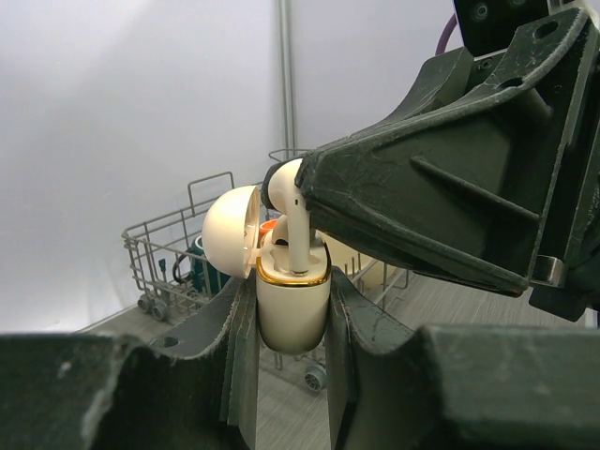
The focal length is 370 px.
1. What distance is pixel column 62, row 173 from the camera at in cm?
59.7 centimeters
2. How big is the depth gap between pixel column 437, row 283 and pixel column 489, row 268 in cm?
63.4 centimeters
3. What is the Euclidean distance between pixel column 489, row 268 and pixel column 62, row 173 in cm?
66.9 centimeters
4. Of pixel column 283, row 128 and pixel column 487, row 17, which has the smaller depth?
pixel column 487, row 17
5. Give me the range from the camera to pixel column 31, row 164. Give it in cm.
56.1 centimeters
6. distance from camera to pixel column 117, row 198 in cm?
67.9 centimeters
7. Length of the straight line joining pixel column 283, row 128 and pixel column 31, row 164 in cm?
60.8 centimeters
